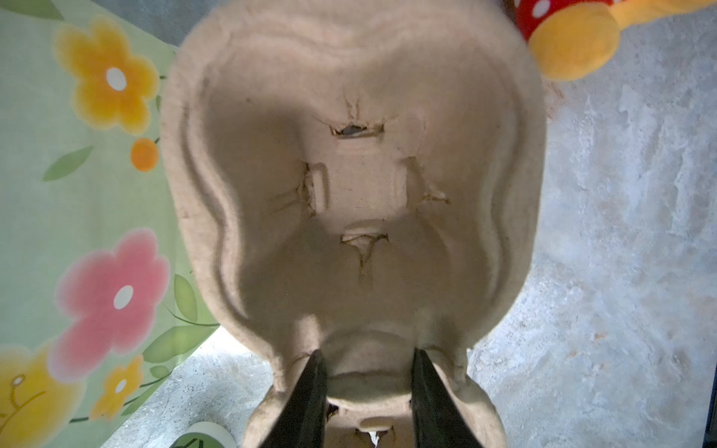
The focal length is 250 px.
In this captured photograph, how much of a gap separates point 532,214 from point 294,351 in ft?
0.291

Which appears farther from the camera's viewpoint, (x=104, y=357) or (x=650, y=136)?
(x=650, y=136)

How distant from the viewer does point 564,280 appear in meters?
0.212

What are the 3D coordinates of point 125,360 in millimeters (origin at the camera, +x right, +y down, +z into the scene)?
(-139, 74, 143)

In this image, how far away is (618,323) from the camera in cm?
21.5

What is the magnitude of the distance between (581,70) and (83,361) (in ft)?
0.935

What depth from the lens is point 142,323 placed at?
0.497 feet

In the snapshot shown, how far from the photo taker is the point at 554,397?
0.759 ft

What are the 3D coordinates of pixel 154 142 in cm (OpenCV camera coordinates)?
(-11.5, -3.9, 13.5)

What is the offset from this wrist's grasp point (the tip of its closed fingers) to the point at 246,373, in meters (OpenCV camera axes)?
(-0.122, 0.094, 0.159)

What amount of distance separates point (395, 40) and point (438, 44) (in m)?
0.011

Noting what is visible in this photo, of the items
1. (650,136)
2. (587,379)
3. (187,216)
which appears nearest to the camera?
(187,216)

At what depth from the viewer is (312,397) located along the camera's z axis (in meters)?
0.073

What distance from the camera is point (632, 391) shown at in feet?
0.737

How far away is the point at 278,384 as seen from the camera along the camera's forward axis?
3.58 inches

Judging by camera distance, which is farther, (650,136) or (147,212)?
(650,136)

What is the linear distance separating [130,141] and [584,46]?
23.4cm

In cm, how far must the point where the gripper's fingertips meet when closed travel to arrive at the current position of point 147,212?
14.1

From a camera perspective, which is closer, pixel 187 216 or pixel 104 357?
pixel 187 216

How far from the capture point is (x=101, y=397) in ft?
0.432

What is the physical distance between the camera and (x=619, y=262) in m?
0.206

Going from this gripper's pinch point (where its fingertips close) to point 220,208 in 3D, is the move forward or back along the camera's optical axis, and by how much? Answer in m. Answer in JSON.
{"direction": "back", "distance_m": 0.021}

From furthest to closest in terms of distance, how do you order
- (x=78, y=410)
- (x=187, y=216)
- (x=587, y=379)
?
(x=587, y=379)
(x=78, y=410)
(x=187, y=216)

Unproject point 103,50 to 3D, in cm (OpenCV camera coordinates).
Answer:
(-11.0, -6.6, 10.4)

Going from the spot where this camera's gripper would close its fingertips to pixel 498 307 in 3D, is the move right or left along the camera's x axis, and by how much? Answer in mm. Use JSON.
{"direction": "right", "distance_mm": 43}

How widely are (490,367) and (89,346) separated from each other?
27.8cm
